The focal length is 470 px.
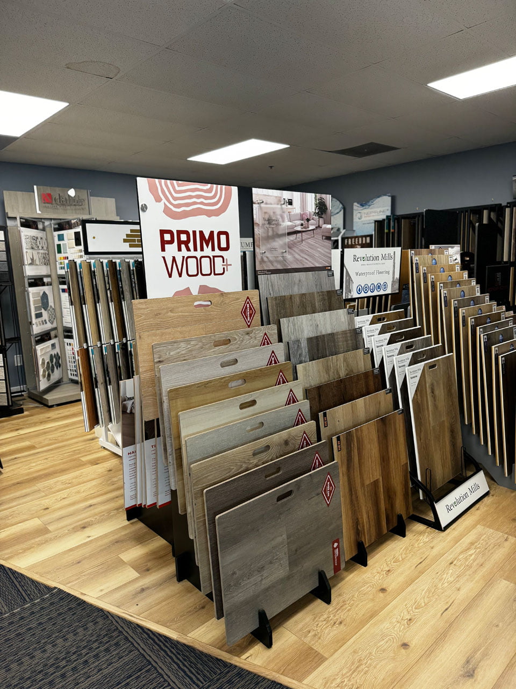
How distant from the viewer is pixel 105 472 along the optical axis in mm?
3113

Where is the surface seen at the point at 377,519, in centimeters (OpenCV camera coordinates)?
(51, 74, 201)

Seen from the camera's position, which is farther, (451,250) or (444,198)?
(444,198)

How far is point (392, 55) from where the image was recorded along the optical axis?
2969 millimetres

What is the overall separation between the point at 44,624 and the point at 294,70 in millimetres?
3344

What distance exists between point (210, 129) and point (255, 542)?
402 centimetres

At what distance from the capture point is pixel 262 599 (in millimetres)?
1538

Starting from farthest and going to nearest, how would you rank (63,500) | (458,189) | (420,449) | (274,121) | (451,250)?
(458,189)
(274,121)
(451,250)
(63,500)
(420,449)

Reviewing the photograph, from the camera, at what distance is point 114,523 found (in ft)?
8.13

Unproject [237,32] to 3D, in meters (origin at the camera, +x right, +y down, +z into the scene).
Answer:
(-0.11, -1.71, 2.58)

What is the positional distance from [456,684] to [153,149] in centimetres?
523

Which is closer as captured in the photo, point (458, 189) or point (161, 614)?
point (161, 614)

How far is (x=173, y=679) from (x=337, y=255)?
2100mm

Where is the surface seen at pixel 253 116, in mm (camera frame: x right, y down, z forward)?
(-35, -1993, 4125)

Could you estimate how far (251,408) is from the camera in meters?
1.75

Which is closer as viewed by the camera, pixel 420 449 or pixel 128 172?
pixel 420 449

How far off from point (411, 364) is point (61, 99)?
318 cm

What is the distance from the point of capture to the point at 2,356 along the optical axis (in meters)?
4.65

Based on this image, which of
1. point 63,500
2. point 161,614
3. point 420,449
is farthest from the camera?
point 63,500

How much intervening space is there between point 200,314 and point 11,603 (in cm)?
138

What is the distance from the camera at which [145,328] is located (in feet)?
5.85

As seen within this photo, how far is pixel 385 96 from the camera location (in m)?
3.74

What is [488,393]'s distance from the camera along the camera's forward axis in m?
2.48
